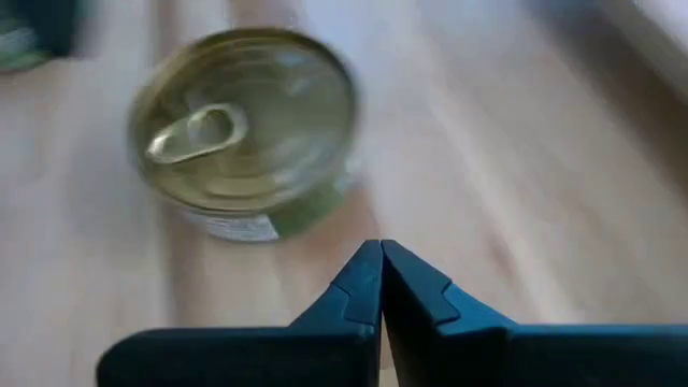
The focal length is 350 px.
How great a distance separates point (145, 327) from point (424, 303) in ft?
0.360

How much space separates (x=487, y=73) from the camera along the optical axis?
0.584 ft

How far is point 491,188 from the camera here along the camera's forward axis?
14.9cm

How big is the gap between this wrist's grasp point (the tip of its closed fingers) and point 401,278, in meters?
0.031

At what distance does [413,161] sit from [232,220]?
0.080 m

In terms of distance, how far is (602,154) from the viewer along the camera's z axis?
15.6cm

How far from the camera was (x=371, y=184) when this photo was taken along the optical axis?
0.150 metres

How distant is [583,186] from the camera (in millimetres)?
149

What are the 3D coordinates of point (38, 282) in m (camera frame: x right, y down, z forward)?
(-0.121, 0.034, 0.133)

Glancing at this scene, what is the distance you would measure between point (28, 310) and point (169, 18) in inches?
6.35

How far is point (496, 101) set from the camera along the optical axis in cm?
17.0

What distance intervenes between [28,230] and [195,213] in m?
0.074

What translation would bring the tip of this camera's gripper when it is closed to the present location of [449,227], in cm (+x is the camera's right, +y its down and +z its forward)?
(2.9, -0.5, 3.2)

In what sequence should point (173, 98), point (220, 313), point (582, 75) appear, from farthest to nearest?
1. point (582, 75)
2. point (173, 98)
3. point (220, 313)

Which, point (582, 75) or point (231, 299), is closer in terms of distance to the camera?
point (231, 299)

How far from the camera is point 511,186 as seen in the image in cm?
14.9

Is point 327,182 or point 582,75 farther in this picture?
point 582,75

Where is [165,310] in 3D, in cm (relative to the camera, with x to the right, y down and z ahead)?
(-6.9, 4.2, 12.8)

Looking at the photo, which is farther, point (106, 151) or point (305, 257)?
point (106, 151)

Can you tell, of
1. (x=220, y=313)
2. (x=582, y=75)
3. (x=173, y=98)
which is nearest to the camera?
(x=220, y=313)

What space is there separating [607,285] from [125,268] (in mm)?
185

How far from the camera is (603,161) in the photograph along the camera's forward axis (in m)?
0.154

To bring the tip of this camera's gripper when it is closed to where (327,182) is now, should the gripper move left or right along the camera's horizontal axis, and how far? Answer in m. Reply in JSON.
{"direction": "left", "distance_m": 0.020}

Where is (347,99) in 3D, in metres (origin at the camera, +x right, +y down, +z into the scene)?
(-0.002, -0.042, 0.152)

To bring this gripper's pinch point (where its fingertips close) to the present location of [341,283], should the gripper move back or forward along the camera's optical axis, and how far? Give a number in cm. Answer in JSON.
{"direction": "back", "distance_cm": 3.4}

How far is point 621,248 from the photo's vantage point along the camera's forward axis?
0.448 feet

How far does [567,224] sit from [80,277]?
0.194 m
